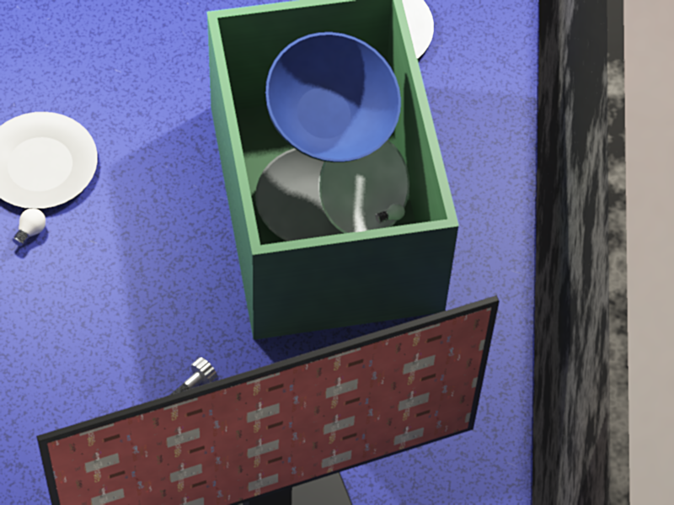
In this picture, how far from the camera is the bolt at <199, 375>? -> Maybe 2.6 m.
Depth order question: does point <562, 84> come after point <602, 310> going away from the camera? True or false? -> true
Estimate the real-world distance between the bowl at <364, 188> and the bulb at <29, 225>. -> About 0.5 m.
Looking at this photo, what's the depth of the bulb at <29, 225>? -> Looks like 2.7 m.
What's the distance to the bowl at <364, 188> from the camera position? -> 2.7 m, roughly.
In this image, which is closer: point <312, 402> or point <275, 337>? -> The nearer one is point <312, 402>.
Not the pixel distance, the real one: how far is point <109, 393> from point <312, 402>? -> Somewhere around 0.5 m.
